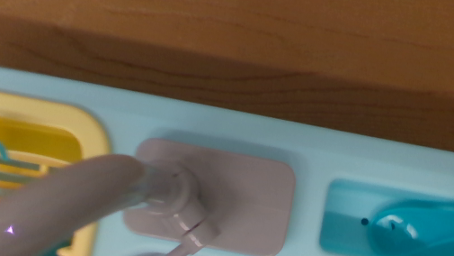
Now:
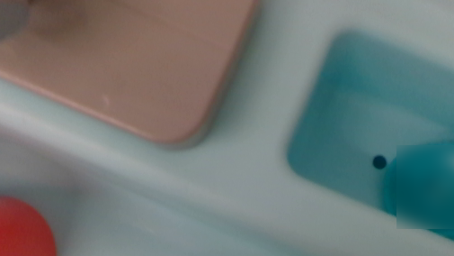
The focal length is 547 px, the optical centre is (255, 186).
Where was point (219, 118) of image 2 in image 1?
[287, 235]
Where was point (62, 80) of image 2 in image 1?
[224, 241]
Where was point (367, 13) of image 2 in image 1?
[341, 171]
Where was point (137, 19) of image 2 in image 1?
[248, 208]
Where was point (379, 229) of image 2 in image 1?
out of view
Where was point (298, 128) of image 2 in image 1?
[321, 229]
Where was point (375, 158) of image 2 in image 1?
[362, 220]
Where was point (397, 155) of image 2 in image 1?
[372, 216]
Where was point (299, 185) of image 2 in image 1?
out of view
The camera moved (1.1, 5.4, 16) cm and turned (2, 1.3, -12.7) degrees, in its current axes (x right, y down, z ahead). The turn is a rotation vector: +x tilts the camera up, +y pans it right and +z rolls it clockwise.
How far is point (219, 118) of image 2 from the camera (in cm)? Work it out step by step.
Same point in image 1: (287, 235)
Lens distortion: small
With the camera's turn undone = (287, 235) rotated by (-2, -1.3, 12.7) degrees = (261, 259)
Shift in y = 259 − 118 = 141 px
Pixels from centre = 259 − 186 = 73 px
Depth = (focal length × move down − pixels from centre × move ahead) / shift = (547 × 5.4 − 73 × 16) / 141 = (2953.8 − 1168) / 141 = 1785.8 / 141 = 12.7 cm
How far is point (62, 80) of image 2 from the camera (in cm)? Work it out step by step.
Same point in image 1: (224, 241)
Lens distortion: small
With the camera's turn undone = (224, 241) rotated by (-2, -1.3, 12.7) degrees = (198, 251)
Shift in y = 251 − 80 = 171 px
Pixels from centre = 251 − 186 = 65 px
Depth = (focal length × move down − pixels from centre × move ahead) / shift = (547 × 5.4 − 65 × 16) / 171 = (2953.8 − 1040) / 171 = 1913.8 / 171 = 11.2 cm
